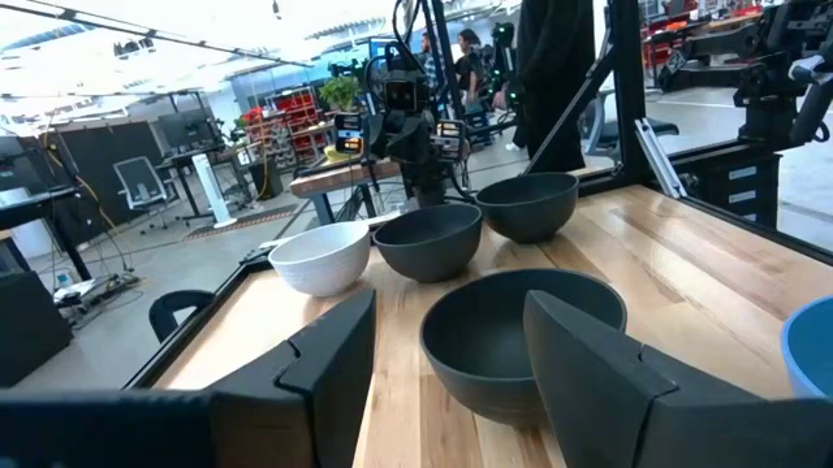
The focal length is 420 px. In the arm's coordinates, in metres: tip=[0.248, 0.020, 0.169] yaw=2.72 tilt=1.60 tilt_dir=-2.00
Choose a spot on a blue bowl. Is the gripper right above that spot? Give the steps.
Blue bowl: pixel (808, 326)
Going straight down, the gripper lands: below the picture
Error right in the picture ~ 0.199 m
Error up in the picture ~ 0.124 m
Picture right, in the arm's axes = (cos(yaw), sin(yaw)) = (cos(2.72), sin(2.72)) = (-0.912, 0.409)
Picture up, in the arm's axes = (-sin(yaw), cos(yaw)) = (-0.409, -0.912)
Move = error right * picture right + error up * picture up = 0.199 * (-0.912, 0.409) + 0.124 * (-0.409, -0.912) = (-0.232, -0.032) m
Goal = tip + move = (0.248, 0.020) + (-0.232, -0.032) = (0.016, -0.012) m
Distance to move = sqrt((-0.232)**2 + (-0.032)**2) = 0.234 m
Lined up (within 0.02 m)? 0.234 >= 0.02, so no
